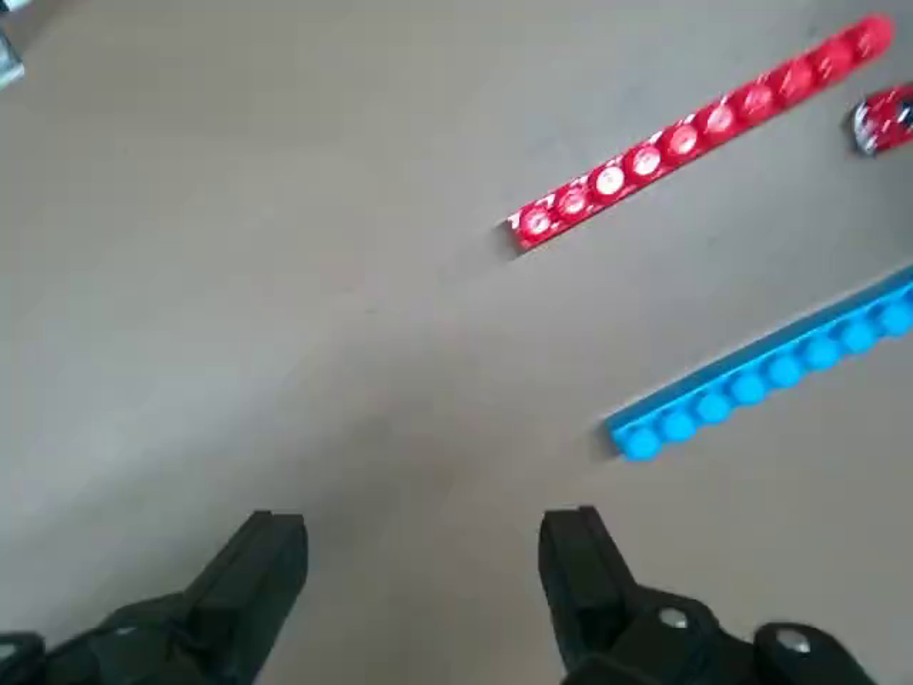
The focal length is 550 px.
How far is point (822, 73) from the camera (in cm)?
41.3
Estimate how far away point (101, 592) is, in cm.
52.6
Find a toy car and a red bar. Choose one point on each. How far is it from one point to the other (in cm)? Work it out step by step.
Toy car: pixel (882, 117), depth ≈ 44.6 cm
Red bar: pixel (816, 70), depth ≈ 41.2 cm
Difference across the image ≈ 7.8 cm
Depth difference = 44.6 − 41.2 = 3.4 cm
Straight-line distance = √(difference across the image² + depth difference²) = √(7.8² + 3.4²) = 8.5 cm
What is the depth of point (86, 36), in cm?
46.0
